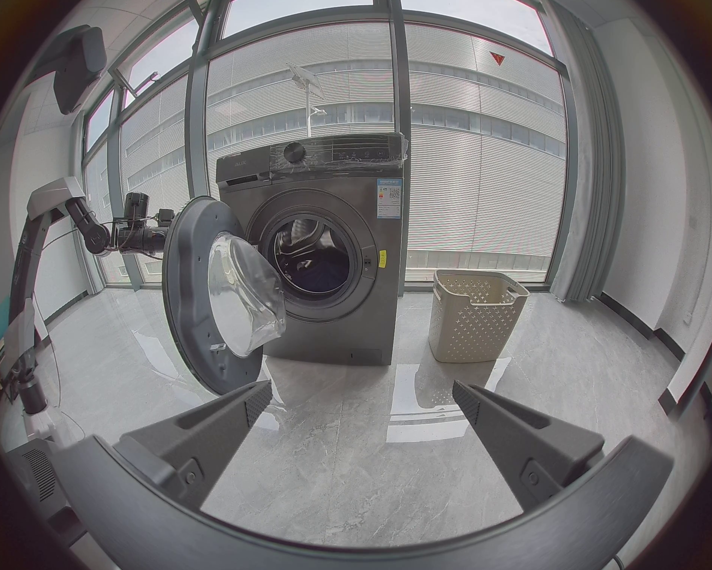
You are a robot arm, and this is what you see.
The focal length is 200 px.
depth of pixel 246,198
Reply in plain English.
Seen from the camera, pixel 246,198 lies at a depth of 53.4cm.

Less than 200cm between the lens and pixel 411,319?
yes

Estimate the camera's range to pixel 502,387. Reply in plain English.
From the lens, pixel 502,387 is about 62.4cm away.

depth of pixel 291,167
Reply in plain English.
Pixel 291,167 sits 47.9cm from the camera.

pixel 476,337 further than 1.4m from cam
no

